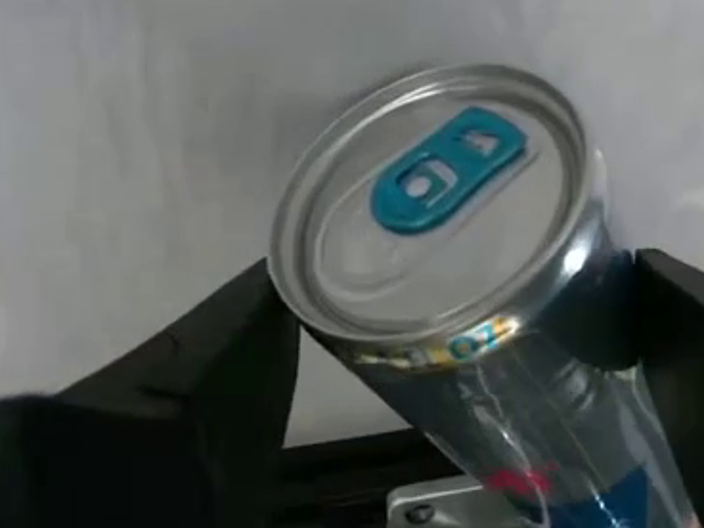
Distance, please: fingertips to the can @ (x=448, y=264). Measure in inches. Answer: approx. 1.1 inches
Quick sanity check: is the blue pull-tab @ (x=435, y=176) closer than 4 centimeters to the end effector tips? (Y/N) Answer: Y
